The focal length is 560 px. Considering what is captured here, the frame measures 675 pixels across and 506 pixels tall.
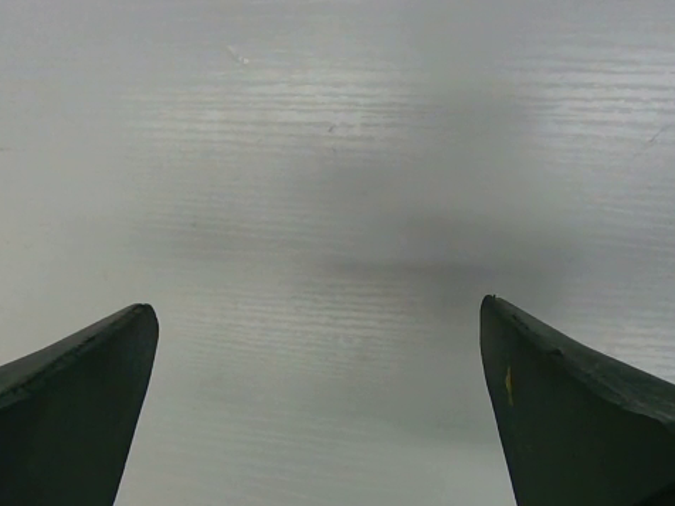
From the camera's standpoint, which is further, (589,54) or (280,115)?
(280,115)

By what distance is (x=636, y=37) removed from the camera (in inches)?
6.73

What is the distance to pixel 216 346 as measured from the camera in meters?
0.23

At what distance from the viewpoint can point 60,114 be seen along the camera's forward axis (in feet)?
0.74

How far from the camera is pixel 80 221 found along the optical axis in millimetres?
234

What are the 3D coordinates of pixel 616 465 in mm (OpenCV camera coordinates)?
(39, 30, 78)

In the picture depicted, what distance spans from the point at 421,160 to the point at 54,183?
0.503ft

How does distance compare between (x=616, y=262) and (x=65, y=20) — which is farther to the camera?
(x=65, y=20)

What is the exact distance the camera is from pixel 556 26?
0.18m

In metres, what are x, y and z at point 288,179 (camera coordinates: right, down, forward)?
(-0.018, -0.027, 0.208)

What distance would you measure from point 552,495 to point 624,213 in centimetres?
11.2

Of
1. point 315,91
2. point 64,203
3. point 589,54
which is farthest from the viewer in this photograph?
point 64,203

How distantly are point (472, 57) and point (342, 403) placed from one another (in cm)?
13.6

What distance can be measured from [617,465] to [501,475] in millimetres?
145

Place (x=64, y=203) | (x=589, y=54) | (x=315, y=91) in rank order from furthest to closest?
(x=64, y=203) → (x=315, y=91) → (x=589, y=54)

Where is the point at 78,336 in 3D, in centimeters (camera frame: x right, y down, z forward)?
(-5.4, 1.8, 11.7)

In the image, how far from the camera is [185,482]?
247 millimetres

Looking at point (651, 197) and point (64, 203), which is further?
point (64, 203)

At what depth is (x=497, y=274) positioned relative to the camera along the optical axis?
19.6 centimetres

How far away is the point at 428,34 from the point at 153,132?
0.11 metres

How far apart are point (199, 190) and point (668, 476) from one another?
7.28 inches

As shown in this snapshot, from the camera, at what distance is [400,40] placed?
0.19m

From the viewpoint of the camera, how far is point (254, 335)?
0.22 metres
